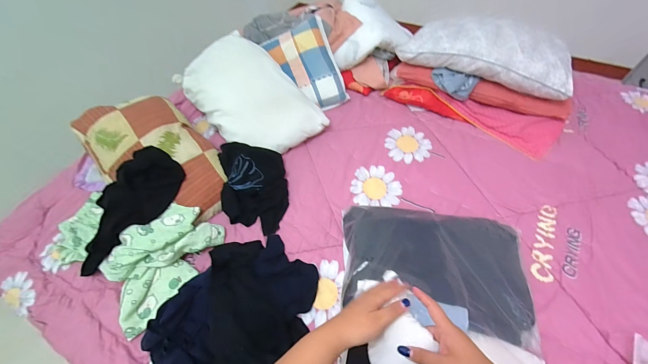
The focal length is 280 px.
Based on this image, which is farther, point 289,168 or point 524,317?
point 289,168

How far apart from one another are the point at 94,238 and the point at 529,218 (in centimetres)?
131.1

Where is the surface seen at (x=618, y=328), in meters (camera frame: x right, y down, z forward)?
(0.696, 0.347, 0.670)

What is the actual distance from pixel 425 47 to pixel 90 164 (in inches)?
49.92

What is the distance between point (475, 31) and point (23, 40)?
1.471 metres

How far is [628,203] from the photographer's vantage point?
84.7 centimetres

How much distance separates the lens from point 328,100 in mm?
1152

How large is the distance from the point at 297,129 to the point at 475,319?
762 millimetres

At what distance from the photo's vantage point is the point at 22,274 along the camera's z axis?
827 millimetres

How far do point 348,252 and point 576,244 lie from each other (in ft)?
2.092

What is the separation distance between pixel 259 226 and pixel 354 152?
42.7cm

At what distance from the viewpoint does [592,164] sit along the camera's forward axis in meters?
0.942

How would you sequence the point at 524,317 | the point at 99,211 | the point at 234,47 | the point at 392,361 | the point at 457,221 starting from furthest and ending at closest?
the point at 234,47 > the point at 99,211 > the point at 457,221 > the point at 524,317 > the point at 392,361

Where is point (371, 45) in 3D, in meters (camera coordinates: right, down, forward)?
(0.188, -0.547, 1.131)

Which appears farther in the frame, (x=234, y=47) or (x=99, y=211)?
(x=234, y=47)

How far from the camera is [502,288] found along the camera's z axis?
671 millimetres

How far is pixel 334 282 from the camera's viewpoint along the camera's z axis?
0.780m

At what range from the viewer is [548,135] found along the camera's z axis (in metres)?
0.972

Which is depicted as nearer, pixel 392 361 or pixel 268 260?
pixel 392 361

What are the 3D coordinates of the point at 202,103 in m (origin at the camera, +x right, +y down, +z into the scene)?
(-0.456, -0.295, 1.068)

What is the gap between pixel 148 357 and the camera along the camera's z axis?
692 millimetres

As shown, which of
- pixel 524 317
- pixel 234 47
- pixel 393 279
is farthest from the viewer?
pixel 234 47

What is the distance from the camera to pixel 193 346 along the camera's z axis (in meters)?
0.656
